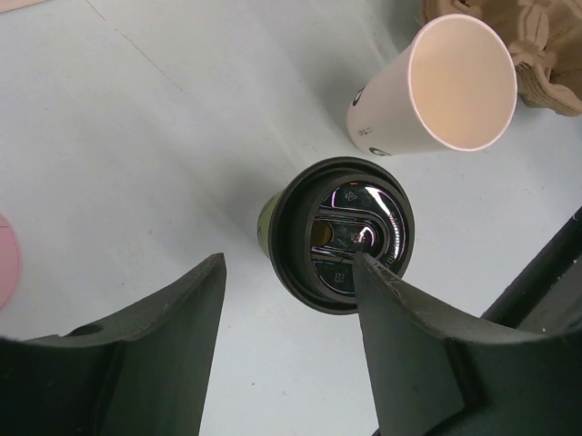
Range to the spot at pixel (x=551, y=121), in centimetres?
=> around 40.1cm
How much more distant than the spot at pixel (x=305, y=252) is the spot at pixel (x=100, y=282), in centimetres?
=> around 8.0cm
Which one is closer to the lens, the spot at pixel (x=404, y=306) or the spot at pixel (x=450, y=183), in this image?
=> the spot at pixel (x=404, y=306)
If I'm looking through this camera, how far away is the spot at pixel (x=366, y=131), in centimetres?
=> around 28.6cm
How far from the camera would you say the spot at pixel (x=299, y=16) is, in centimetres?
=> around 30.5cm
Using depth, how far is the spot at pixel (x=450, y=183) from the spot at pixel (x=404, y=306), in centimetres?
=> around 30.2cm
